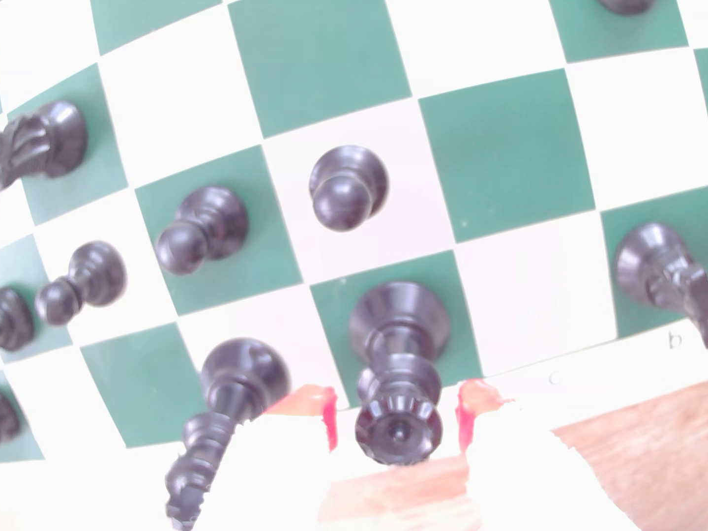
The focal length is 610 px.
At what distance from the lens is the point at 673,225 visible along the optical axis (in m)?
0.137

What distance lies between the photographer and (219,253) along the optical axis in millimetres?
141

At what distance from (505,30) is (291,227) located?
0.068 meters

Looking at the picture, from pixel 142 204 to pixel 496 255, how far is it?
88 mm

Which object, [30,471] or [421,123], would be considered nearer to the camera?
[421,123]

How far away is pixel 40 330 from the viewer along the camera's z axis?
0.157m

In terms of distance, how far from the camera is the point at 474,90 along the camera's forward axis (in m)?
0.131

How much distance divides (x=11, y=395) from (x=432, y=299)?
0.463 ft

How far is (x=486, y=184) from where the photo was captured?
137 mm

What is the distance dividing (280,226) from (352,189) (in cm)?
3.5

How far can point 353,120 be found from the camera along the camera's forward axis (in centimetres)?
13.5

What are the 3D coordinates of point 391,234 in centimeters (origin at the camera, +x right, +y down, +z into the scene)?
(0.9, -0.7, 14.2)

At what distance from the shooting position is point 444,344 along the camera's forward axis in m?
0.144

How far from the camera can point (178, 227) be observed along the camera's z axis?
0.387 feet

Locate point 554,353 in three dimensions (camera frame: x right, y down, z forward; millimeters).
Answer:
(52, 23, 150)

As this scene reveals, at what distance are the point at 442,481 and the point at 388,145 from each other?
0.312 ft

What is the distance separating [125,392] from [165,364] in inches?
0.72

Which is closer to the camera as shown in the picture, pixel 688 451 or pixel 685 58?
pixel 685 58

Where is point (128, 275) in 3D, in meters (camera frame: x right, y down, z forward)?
(-0.060, 0.002, 0.149)

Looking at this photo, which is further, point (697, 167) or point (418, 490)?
point (418, 490)

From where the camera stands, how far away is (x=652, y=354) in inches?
5.84
